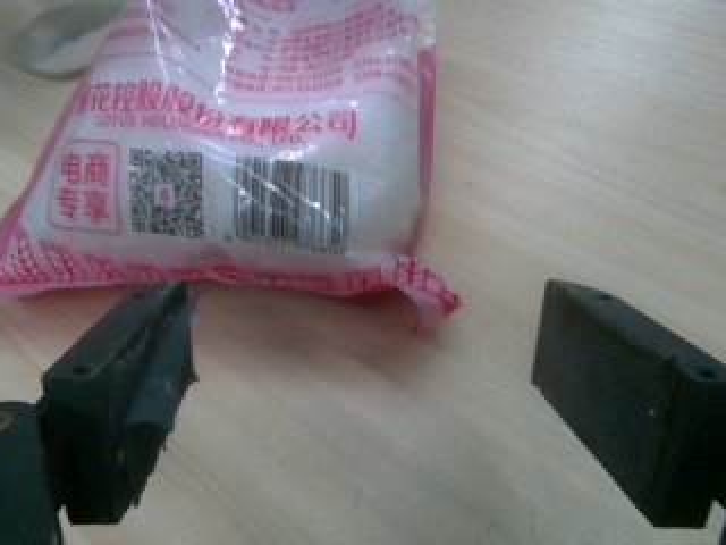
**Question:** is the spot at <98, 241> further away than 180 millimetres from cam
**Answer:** No

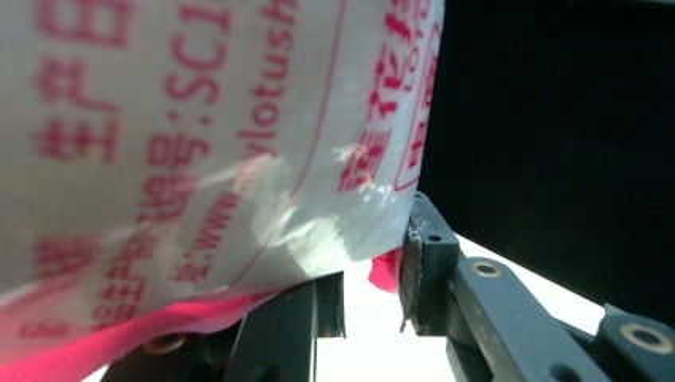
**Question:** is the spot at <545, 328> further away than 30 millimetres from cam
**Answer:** Yes

